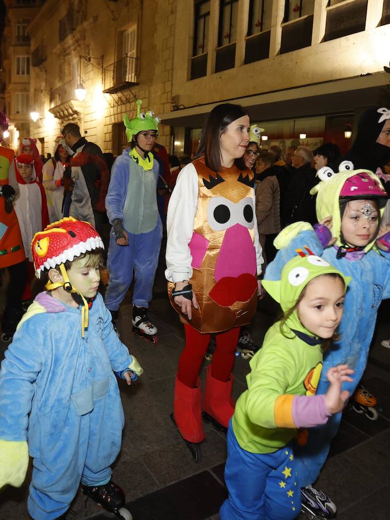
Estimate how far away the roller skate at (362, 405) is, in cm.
318.4
